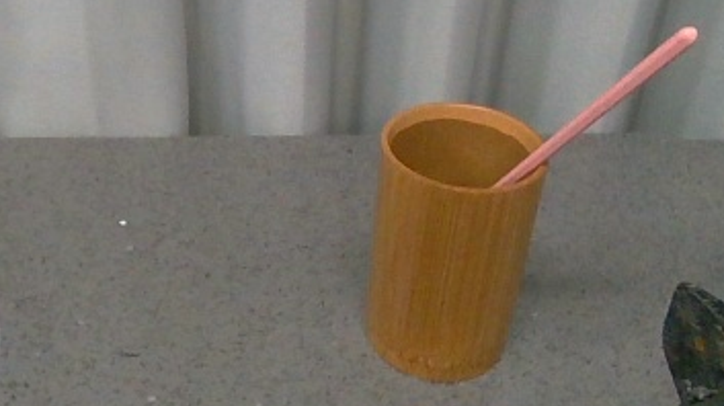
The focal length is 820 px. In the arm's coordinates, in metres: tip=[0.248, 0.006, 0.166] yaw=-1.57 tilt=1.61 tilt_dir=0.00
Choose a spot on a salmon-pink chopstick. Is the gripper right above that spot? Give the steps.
Salmon-pink chopstick: at (599, 107)
Spot straight below the gripper: below the image
Error right in the image ≈ 0.143 m
Error up in the image ≈ 0.239 m
Image right, in the arm's axes = (cos(yaw), sin(yaw)) = (cos(-1.57), sin(-1.57)) = (0.001, -1.000)
Image up, in the arm's axes = (-sin(yaw), cos(yaw)) = (1.000, 0.001)
Move = error right × image right + error up × image up = 0.143 × (0.001, -1.000) + 0.239 × (1.000, 0.001) = (0.239, -0.143) m
Target = tip + move = (0.248, 0.006) + (0.239, -0.143) = (0.487, -0.137) m
Distance to move = √(0.239² + (-0.143)²) = 0.279 m
Lined up (within 0.02 m)? 0.279 ≥ 0.02, so no
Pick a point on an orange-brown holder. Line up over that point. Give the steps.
Orange-brown holder: at (454, 238)
Spot straight below the gripper: below the image
Error right in the image ≈ 0.085 m
Error up in the image ≈ 0.238 m
Image right, in the arm's axes = (cos(yaw), sin(yaw)) = (cos(-1.57), sin(-1.57)) = (0.001, -1.000)
Image up, in the arm's axes = (-sin(yaw), cos(yaw)) = (1.000, 0.001)
Move = error right × image right + error up × image up = 0.085 × (0.001, -1.000) + 0.238 × (1.000, 0.001) = (0.238, -0.085) m
Target = tip + move = (0.248, 0.006) + (0.238, -0.085) = (0.486, -0.079) m
Distance to move = √(0.238² + (-0.085)²) = 0.253 m
Lined up already (within 0.02 m)? 0.253 ≥ 0.02, so no
